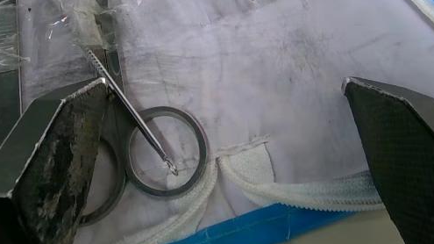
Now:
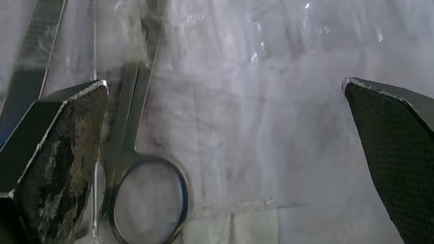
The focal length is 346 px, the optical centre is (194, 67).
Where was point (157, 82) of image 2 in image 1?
[121, 62]
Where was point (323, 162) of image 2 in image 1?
[298, 95]
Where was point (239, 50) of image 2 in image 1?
[191, 17]
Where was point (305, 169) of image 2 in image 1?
[282, 104]
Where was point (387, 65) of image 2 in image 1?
[331, 3]
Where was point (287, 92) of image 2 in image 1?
[245, 42]
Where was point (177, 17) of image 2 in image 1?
[128, 6]
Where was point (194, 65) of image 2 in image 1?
[151, 38]
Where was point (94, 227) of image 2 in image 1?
hidden
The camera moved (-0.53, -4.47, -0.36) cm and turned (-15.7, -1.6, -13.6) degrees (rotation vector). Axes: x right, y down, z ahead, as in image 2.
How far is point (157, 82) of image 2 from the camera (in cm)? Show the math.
Match in image 1: (121, 62)
Lens distortion: small
Corrected for the turn = (121, 62) rotated by (15.7, 1.6, 13.6) degrees = (143, -52)
Shift in y = -52 - 82 = -134 px
Pixels from centre = -52 - 67 = -119 px
Depth = (focal length * move down - pixels from centre * move ahead) / shift = (346 * (-4.47) - (-119) * (-0.36)) / (-134) = (-1546.62 - 42.84) / (-134) = -1589.46 / (-134) = 11.9 cm
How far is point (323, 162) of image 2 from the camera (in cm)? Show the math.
Match in image 1: (298, 95)
Lens distortion: small
Corrected for the turn = (298, 95) rotated by (15.7, 1.6, 13.6) degrees = (311, 26)
Shift in y = 26 - 162 = -136 px
Pixels from centre = 26 - 67 = -41 px
Depth = (focal length * move down - pixels from centre * move ahead) / shift = (346 * (-4.47) - (-41) * (-0.36)) / (-136) = (-1546.62 - 14.76) / (-136) = -1561.38 / (-136) = 11.5 cm
